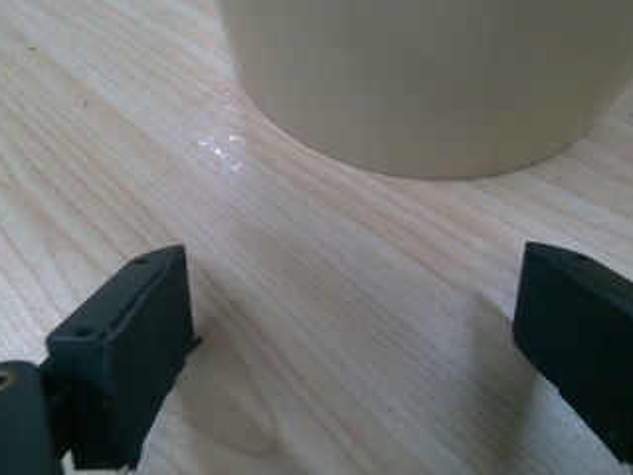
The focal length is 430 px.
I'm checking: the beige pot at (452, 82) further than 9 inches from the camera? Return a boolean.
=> False
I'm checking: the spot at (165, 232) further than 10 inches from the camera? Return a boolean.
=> False
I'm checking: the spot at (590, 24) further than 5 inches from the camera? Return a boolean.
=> False
